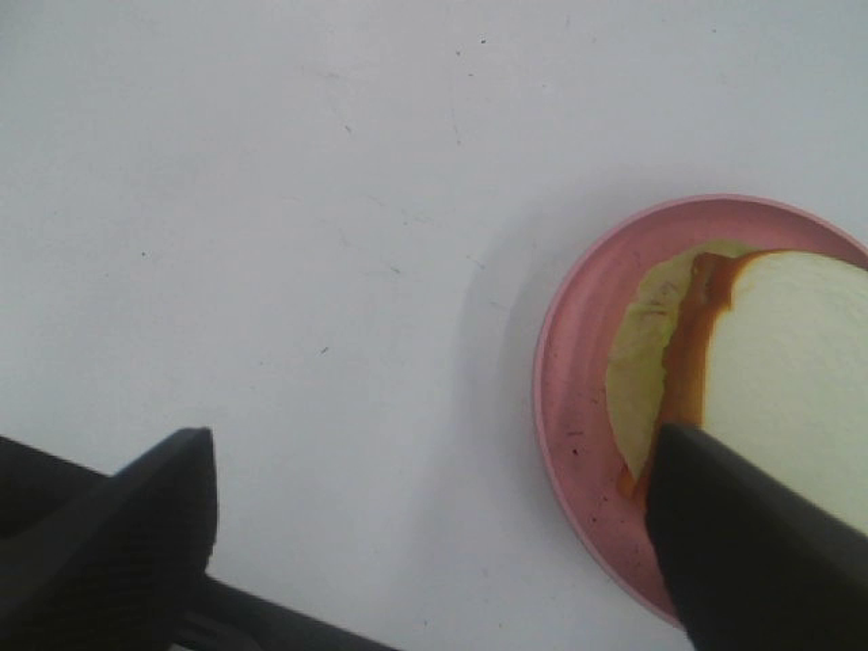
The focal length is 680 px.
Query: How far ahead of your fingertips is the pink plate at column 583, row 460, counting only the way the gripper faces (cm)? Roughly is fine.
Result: 17 centimeters
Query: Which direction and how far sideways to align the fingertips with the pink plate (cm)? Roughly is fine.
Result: Right: 8 centimeters
